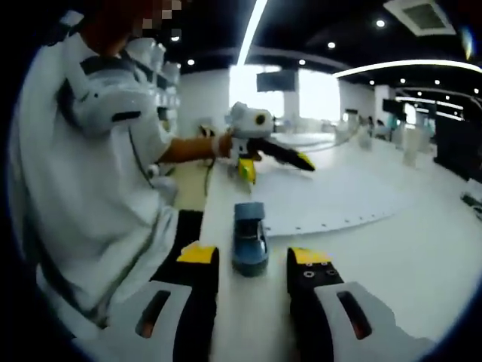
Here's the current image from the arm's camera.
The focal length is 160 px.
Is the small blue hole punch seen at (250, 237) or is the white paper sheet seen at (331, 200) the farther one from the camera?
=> white paper sheet
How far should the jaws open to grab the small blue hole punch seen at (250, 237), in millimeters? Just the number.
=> 24
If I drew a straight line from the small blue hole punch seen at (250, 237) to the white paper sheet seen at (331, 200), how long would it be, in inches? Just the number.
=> 5.9
